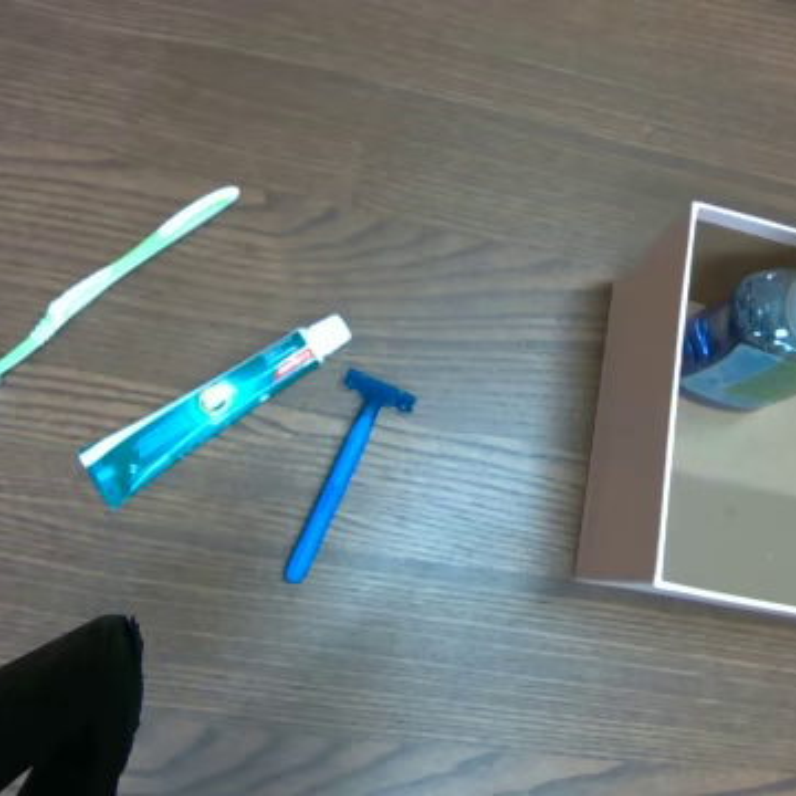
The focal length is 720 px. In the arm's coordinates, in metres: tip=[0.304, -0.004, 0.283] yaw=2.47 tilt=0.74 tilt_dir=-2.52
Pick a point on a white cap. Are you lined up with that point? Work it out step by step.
White cap: pixel (328, 332)
Going straight down, the gripper lands at: (356, 598)
Gap right in the image ≈ -0.023 m
Gap up in the image ≈ 0.136 m
Image right, in the arm's axes = (cos(yaw), sin(yaw)) = (cos(2.47), sin(2.47)) = (-0.783, 0.622)
Image up, in the arm's axes = (-sin(yaw), cos(yaw)) = (-0.622, -0.783)
Move = gap right × image right + gap up × image up = -0.023 × (-0.783, 0.622) + 0.136 × (-0.622, -0.783) = (-0.067, -0.121) m
Target = tip + move = (0.304, -0.004) + (-0.067, -0.121) = (0.237, -0.125) m
Distance to move = √((-0.067)² + (-0.121)²) = 0.138 m
Lined up (within 0.02 m)? 0.138 ≥ 0.02, so no
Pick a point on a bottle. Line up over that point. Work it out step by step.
Bottle: pixel (790, 334)
Going straight down, the gripper lands at: (356, 598)
Gap right in the image ≈ 0.189 m
Gap up in the image ≈ 0.124 m
Image right, in the arm's axes = (cos(yaw), sin(yaw)) = (cos(2.47), sin(2.47)) = (-0.783, 0.622)
Image up, in the arm's axes = (-sin(yaw), cos(yaw)) = (-0.622, -0.783)
Move = gap right × image right + gap up × image up = 0.189 × (-0.783, 0.622) + 0.124 × (-0.622, -0.783) = (-0.225, 0.020) m
Target = tip + move = (0.304, -0.004) + (-0.225, 0.020) = (0.079, 0.016) m
Distance to move = √((-0.225)² + 0.020²) = 0.226 m
Already lined up (within 0.02 m)? 0.226 ≥ 0.02, so no
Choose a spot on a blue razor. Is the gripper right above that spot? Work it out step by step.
Blue razor: pixel (383, 394)
Going straight down, the gripper lands at: (356, 598)
Gap right in the image ≈ 0.008 m
Gap up in the image ≈ 0.107 m
Image right, in the arm's axes = (cos(yaw), sin(yaw)) = (cos(2.47), sin(2.47)) = (-0.783, 0.622)
Image up, in the arm's axes = (-sin(yaw), cos(yaw)) = (-0.622, -0.783)
Move = gap right × image right + gap up × image up = 0.008 × (-0.783, 0.622) + 0.107 × (-0.622, -0.783) = (-0.073, -0.079) m
Target = tip + move = (0.304, -0.004) + (-0.073, -0.079) = (0.231, -0.083) m
Distance to move = √((-0.073)² + (-0.079)²) = 0.108 m
Lined up (within 0.02 m)? 0.108 ≥ 0.02, so no
